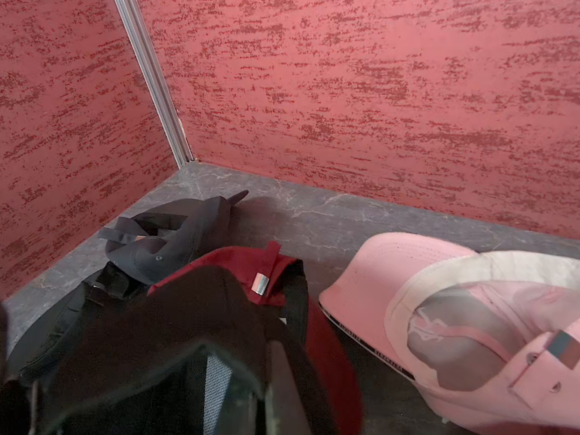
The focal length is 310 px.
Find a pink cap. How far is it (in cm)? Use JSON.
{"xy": [498, 337], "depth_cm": 32.1}
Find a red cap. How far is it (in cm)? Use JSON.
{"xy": [329, 347], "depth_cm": 33.6}
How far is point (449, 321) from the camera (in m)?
0.354
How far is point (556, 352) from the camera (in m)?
0.233
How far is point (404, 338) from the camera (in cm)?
34.8
